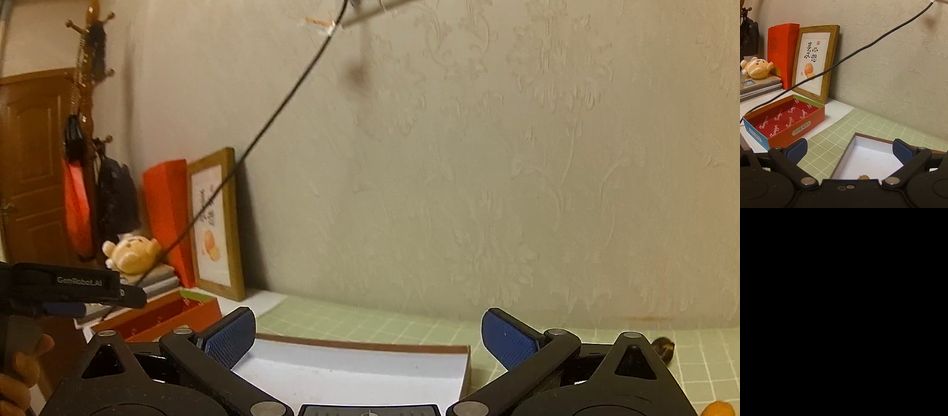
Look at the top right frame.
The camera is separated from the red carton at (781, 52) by twenty-seven inches.
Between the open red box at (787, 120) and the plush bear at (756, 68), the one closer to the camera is the open red box.
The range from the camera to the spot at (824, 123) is twenty inches.
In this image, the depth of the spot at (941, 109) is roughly seventeen inches.
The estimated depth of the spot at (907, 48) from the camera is seventeen inches.
